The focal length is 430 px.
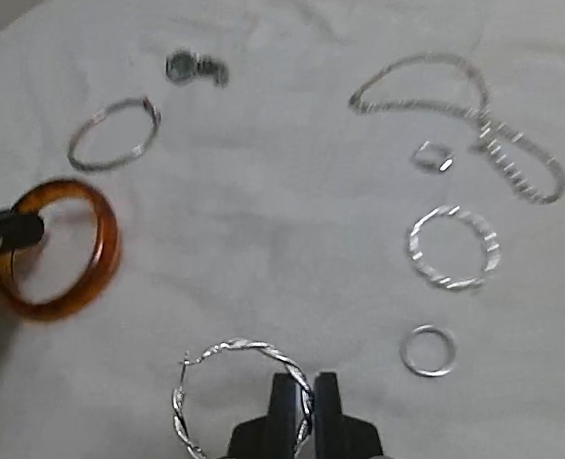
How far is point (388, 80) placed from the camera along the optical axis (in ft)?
0.819

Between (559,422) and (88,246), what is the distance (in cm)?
22.6

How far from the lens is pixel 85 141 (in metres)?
0.269

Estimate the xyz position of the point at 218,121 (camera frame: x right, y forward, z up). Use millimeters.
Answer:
(-38, 250, 65)

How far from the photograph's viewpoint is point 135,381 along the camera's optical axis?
0.516 ft

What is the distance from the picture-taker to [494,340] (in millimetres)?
142

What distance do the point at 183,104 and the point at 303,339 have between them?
18.3 centimetres

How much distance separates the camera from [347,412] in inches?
5.41

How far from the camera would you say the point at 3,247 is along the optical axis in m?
0.173

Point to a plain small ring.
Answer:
(426, 353)

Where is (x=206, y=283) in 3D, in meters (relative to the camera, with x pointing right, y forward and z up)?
(-0.032, 0.180, -0.023)

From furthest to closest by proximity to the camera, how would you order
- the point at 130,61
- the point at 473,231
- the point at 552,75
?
the point at 130,61
the point at 552,75
the point at 473,231

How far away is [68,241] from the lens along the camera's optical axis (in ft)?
0.698

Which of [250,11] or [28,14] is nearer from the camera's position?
[250,11]

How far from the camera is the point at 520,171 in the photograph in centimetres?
19.0

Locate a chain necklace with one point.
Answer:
[483,120]

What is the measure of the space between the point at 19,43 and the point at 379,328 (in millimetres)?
612

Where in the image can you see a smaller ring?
[430, 155]

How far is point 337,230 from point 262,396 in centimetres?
7.8

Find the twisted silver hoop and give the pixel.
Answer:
(240, 397)

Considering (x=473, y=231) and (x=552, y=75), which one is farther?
(x=552, y=75)
